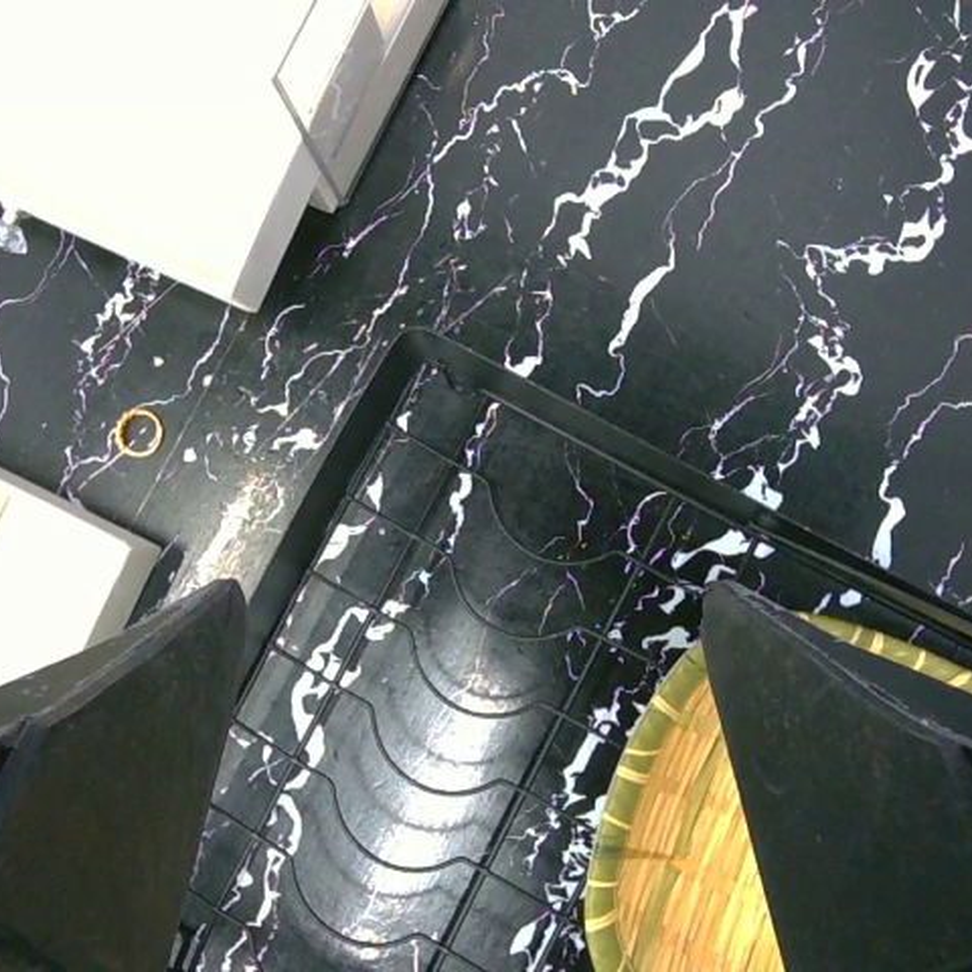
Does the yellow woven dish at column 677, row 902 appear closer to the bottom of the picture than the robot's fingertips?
Yes.

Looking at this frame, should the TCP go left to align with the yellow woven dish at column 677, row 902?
No.

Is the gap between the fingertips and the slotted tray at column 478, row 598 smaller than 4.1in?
No.

